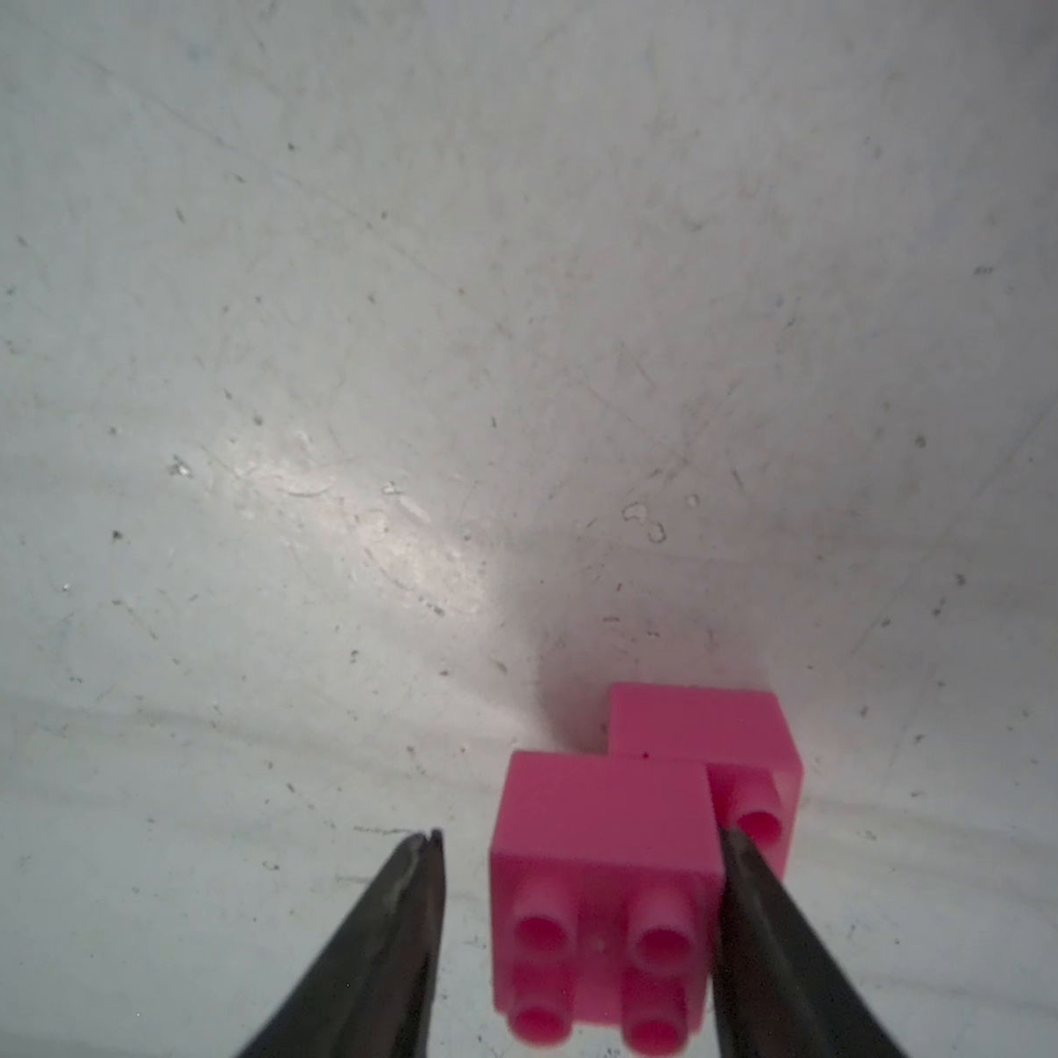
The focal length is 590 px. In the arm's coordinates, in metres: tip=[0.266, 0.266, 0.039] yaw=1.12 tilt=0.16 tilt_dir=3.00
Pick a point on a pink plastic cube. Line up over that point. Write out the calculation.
Pink plastic cube: pixel (607, 850)
Spot straight below the gripper: (577, 867)
Error right in the picture ≈ 0.004 m
Error up in the picture ≈ 0.014 m
Picture right, in the arm's axes = (cos(yaw), sin(yaw)) = (cos(1.12), sin(1.12)) = (0.436, 0.900)
Picture up, in the arm's axes = (-sin(yaw), cos(yaw)) = (-0.900, 0.436)
Move = error right * picture right + error up * picture up = 0.004 * (0.436, 0.900) + 0.014 * (-0.900, 0.436) = (-0.011, 0.010) m
Goal = tip + move = (0.266, 0.266) + (-0.011, 0.010) = (0.255, 0.276) m
Distance to move = sqrt((-0.011)^2 + 0.010^2) = 0.015 m
Lined up already (within 0.02 m)? 0.015 < 0.02, so yes
